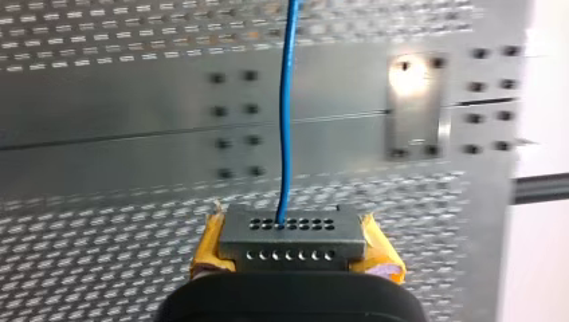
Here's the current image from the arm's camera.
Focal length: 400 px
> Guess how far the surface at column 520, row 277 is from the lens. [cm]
approx. 44.3 centimeters
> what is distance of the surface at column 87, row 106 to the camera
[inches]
approx. 14.7 inches
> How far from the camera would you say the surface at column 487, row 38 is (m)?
approx. 0.371 meters
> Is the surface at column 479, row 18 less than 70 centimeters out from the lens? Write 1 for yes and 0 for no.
1
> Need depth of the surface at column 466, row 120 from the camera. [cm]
approx. 39.0 centimeters
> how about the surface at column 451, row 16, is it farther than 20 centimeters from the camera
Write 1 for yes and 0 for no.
1
